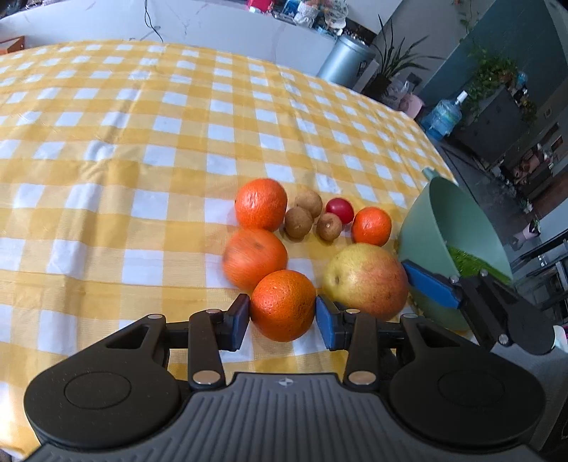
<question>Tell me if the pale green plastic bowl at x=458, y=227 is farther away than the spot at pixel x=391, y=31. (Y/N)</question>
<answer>N.</answer>
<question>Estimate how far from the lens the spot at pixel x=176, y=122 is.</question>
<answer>Around 10.1 inches.</answer>
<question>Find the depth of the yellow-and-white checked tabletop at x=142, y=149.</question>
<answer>Around 8.6 inches.</answer>
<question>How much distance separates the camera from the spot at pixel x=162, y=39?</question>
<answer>Around 43.4 inches.</answer>
